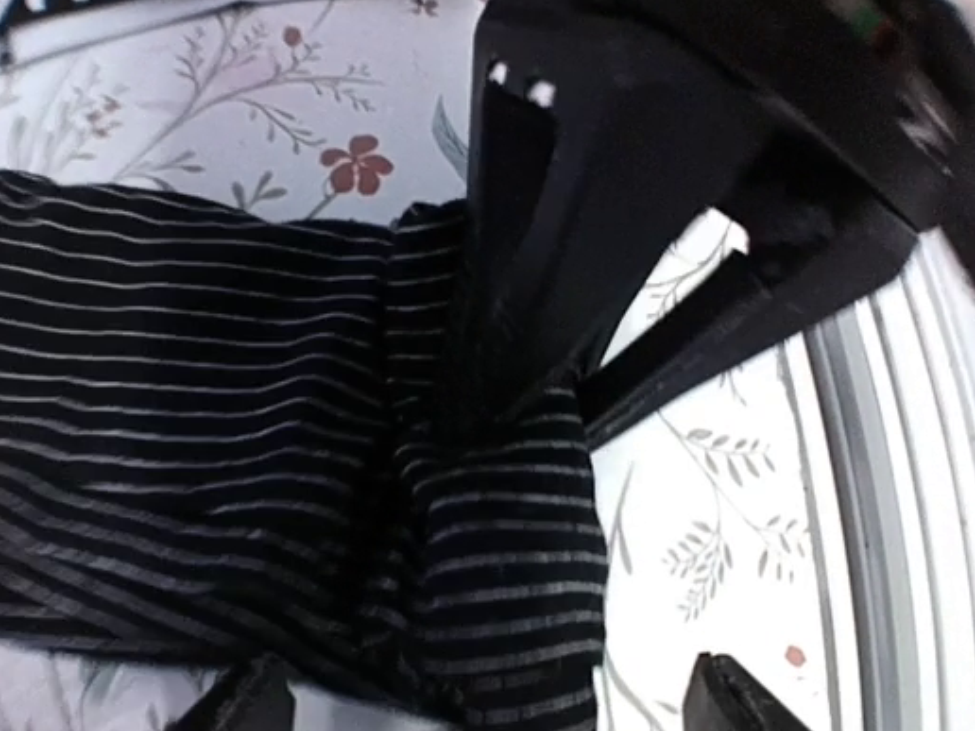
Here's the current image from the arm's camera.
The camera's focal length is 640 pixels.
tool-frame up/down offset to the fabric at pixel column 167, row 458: up: 1.1 inches
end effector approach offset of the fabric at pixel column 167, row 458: 0.9 inches
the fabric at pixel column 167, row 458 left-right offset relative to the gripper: left: 2.2 inches
